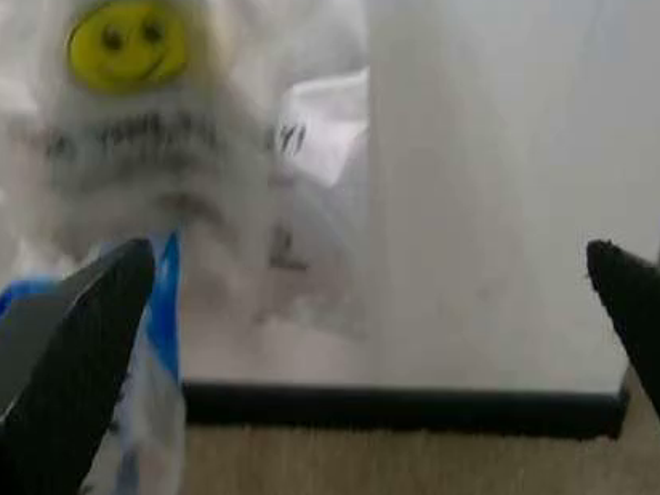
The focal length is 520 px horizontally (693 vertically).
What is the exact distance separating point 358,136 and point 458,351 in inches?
11.92

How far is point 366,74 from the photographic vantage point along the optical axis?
1.213ft

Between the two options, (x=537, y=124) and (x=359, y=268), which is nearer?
(x=359, y=268)

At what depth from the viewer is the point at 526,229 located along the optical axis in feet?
1.778

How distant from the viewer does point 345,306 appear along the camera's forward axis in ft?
1.303

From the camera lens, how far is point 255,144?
1.327 ft

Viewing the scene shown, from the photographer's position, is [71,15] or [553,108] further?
[553,108]

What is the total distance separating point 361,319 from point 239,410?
0.301m

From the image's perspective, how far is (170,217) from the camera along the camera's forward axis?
0.496 meters

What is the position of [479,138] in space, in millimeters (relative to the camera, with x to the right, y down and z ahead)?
(143, -78, 504)

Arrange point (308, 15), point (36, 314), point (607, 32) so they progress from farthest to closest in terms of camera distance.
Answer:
1. point (607, 32)
2. point (308, 15)
3. point (36, 314)

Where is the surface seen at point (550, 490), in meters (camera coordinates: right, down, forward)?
(0.247, 0.206, 0.591)

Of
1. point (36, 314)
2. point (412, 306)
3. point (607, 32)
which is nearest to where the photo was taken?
point (36, 314)

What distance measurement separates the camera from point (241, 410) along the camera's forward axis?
0.637 meters

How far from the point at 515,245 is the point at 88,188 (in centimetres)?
41.6

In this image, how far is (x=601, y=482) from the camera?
0.598 meters

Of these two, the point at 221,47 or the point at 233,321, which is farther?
the point at 233,321

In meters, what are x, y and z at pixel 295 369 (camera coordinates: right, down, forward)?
(-0.043, 0.109, 0.619)

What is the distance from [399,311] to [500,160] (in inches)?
6.42

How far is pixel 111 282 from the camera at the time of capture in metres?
0.096

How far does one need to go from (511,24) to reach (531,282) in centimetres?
21.2

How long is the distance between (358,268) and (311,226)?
0.043m

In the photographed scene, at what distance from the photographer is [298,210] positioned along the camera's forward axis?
0.396 m
